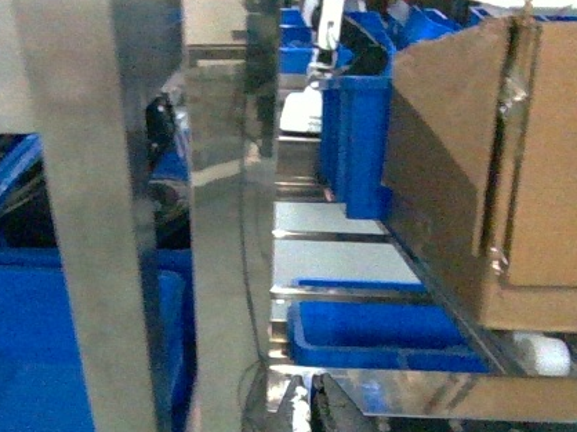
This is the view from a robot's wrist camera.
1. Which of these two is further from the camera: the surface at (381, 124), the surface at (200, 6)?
The surface at (381, 124)
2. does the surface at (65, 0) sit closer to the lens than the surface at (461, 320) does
Yep
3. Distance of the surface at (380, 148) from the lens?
About 68.0 centimetres
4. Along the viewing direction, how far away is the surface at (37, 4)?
About 21.0 centimetres
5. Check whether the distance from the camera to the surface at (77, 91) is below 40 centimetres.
Yep
